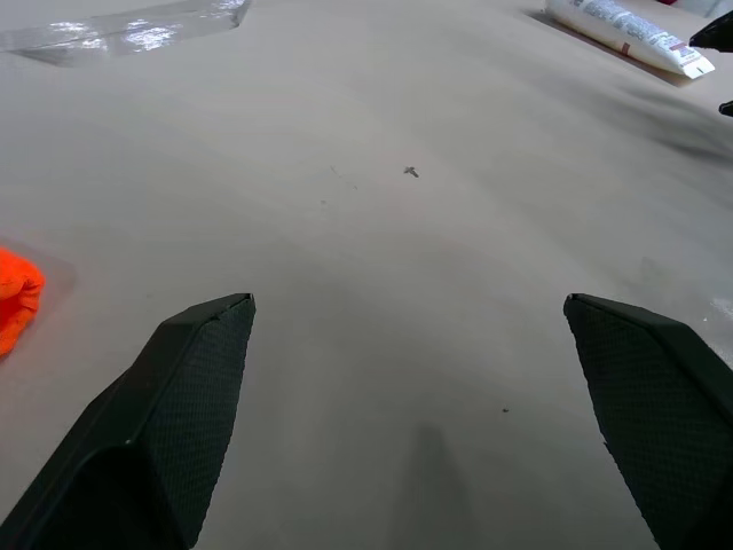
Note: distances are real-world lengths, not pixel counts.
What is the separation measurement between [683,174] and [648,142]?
0.112ft

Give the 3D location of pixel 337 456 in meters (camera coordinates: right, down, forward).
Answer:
(-0.007, 0.045, 0.111)

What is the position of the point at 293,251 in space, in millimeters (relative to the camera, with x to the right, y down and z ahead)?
(-26, -8, 160)

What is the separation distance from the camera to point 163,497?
6.0cm

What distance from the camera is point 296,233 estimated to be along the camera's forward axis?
167mm

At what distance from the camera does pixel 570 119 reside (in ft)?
0.930

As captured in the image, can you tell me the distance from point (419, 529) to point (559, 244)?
13.4 centimetres

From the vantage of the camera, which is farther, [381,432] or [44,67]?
[44,67]

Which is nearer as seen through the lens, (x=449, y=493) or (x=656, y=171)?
(x=449, y=493)

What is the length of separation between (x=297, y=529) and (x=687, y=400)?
77 mm

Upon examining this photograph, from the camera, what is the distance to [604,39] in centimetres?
39.8

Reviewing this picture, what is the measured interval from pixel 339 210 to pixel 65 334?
102 mm

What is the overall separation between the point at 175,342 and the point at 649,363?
76mm

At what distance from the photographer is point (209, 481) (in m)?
0.074

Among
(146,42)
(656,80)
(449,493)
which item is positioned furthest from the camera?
(656,80)

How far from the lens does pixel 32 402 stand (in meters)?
0.111

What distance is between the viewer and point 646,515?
72 mm

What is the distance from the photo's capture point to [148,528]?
62 millimetres

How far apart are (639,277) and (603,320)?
0.119 metres

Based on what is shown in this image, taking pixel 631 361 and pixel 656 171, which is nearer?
pixel 631 361

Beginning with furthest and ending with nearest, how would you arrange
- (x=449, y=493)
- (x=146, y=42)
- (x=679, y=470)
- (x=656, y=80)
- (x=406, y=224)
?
(x=656, y=80) → (x=146, y=42) → (x=406, y=224) → (x=449, y=493) → (x=679, y=470)

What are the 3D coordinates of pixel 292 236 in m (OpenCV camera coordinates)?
(-0.027, -0.014, 0.166)

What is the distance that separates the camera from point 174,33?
0.267 meters
